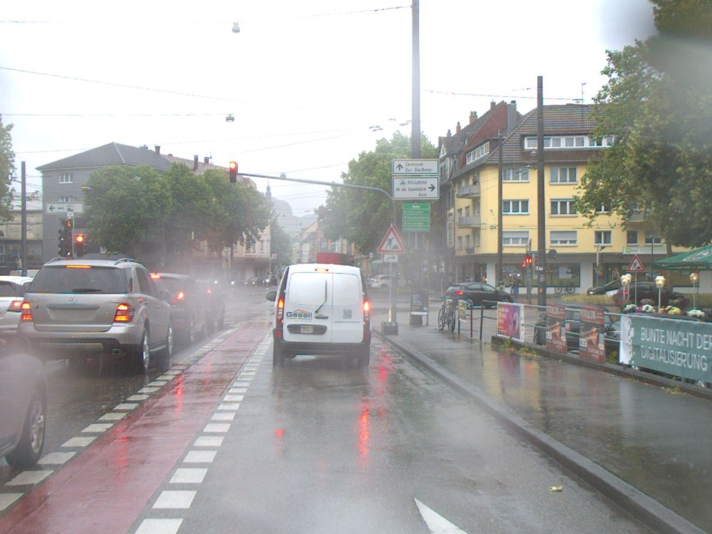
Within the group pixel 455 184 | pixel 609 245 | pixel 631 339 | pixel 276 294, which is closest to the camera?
pixel 631 339

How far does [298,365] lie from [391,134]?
18764mm

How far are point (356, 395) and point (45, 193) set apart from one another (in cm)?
2387

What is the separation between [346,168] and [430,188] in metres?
3.23

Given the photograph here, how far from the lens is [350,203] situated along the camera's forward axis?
32.5 meters

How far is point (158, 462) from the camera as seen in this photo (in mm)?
7311

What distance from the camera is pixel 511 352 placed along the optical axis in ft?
63.3

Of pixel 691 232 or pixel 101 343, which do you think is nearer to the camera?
pixel 101 343

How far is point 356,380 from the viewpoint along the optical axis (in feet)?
47.9

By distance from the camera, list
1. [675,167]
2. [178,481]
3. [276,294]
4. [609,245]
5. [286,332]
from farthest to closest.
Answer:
[609,245] → [675,167] → [276,294] → [286,332] → [178,481]

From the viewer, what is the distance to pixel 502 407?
10.4m

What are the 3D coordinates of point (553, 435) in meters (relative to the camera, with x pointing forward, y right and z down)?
(8.16, 1.89, 1.54)

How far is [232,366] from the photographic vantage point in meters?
14.5

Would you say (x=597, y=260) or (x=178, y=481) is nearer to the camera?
(x=178, y=481)

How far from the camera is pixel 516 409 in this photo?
386 inches

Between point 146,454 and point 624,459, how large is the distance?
13.5 ft

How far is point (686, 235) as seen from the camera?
36424 mm

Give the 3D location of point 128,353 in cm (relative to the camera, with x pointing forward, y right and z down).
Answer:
(1352, -353, 127)

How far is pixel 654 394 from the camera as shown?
481 inches

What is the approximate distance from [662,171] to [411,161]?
12394 millimetres

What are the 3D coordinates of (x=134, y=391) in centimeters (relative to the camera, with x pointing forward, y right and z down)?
(1342, -341, 183)

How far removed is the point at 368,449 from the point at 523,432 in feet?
20.5

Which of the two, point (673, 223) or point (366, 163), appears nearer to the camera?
point (366, 163)
